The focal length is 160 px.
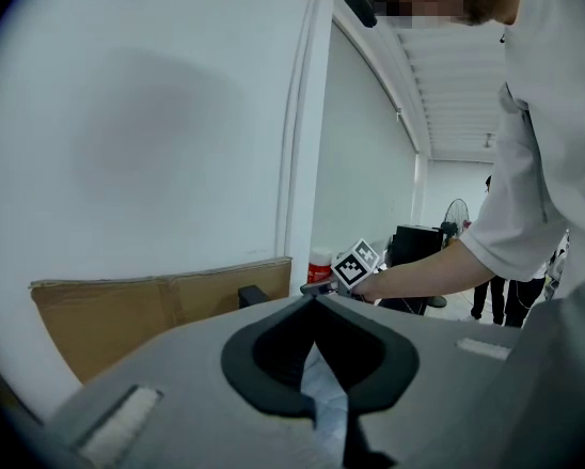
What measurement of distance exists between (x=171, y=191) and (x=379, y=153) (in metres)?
1.740

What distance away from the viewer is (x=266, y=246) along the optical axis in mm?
454

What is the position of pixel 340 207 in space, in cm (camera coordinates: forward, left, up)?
(106.0, -32.6, 18.2)

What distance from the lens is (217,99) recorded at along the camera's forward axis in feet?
0.914

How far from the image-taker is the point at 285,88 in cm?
37.4

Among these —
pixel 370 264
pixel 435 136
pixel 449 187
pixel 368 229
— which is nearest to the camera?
pixel 370 264

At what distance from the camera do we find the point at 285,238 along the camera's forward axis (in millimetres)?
479

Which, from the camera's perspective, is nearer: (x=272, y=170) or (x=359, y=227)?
(x=272, y=170)

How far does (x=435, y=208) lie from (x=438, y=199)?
26.0cm

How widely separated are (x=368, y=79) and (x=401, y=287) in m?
1.870

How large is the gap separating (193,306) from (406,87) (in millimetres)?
2711

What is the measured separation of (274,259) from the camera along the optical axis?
17.97 inches

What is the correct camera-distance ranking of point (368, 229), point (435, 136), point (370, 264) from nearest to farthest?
point (370, 264)
point (368, 229)
point (435, 136)

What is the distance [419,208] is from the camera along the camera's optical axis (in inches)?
116.39

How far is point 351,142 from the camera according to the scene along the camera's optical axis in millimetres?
1022

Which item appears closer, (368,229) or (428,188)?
(368,229)

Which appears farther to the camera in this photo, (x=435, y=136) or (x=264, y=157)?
(x=435, y=136)

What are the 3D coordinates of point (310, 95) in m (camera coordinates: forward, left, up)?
(0.399, -0.046, 0.437)

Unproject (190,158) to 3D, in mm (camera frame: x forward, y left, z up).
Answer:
(285, 213, 150)

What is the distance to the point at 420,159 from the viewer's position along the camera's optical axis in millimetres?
2817

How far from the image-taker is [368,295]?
33.4 cm

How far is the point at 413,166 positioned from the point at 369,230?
100.44 inches

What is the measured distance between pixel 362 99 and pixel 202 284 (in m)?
1.644
